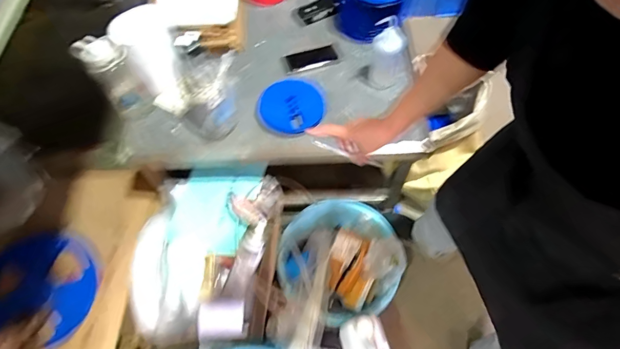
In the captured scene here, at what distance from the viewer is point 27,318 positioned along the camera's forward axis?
88.8 cm

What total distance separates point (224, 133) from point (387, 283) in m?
0.61

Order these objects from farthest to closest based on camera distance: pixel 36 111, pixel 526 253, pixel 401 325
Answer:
1. pixel 36 111
2. pixel 401 325
3. pixel 526 253

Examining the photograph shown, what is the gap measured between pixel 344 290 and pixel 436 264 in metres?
0.33

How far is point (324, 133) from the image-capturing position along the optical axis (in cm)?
65.0

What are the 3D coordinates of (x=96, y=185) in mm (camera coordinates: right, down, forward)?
(-633, 33, 1055)

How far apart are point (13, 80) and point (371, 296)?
135.2 centimetres

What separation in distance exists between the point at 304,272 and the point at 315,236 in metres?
0.18

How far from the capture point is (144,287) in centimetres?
89.3

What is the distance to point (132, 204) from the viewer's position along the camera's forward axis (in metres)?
1.08

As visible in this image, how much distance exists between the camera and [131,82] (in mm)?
911

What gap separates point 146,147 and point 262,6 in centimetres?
53.7

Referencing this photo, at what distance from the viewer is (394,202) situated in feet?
3.97

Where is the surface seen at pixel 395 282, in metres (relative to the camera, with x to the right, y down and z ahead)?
(0.242, 0.303, 1.007)

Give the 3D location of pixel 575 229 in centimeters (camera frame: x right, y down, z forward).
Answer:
(33.8, 7.0, 45.4)

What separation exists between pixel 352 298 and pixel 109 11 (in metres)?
1.26

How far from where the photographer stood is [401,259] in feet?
3.33

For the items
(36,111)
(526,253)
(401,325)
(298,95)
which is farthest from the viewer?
(36,111)

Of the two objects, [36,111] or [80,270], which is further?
[36,111]

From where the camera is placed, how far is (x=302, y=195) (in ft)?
3.82

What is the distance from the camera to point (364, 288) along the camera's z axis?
1051mm

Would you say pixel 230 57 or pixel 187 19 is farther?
pixel 187 19

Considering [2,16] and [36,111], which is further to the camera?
[36,111]
